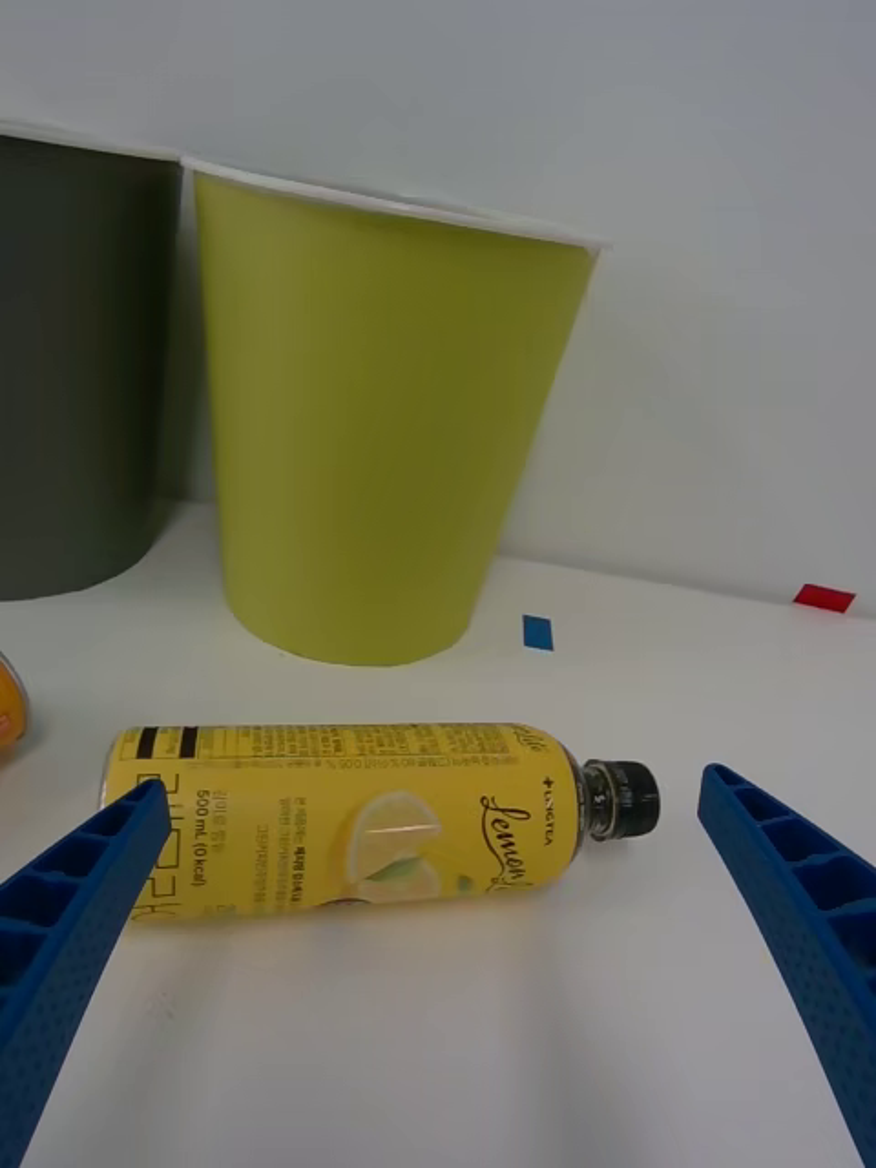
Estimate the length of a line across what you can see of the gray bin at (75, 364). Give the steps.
True span ~ 22.9 cm
Edges: (90, 145), (90, 584)
Apparent span = 584 - 145 = 439 px
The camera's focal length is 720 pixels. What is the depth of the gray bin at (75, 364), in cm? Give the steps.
Distance from the camera = focal length * true span / apparent span = 720 * 22.9 / 439 = 37.6 cm
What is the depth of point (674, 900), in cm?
29.8
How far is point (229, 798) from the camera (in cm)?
22.7
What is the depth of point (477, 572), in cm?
41.7
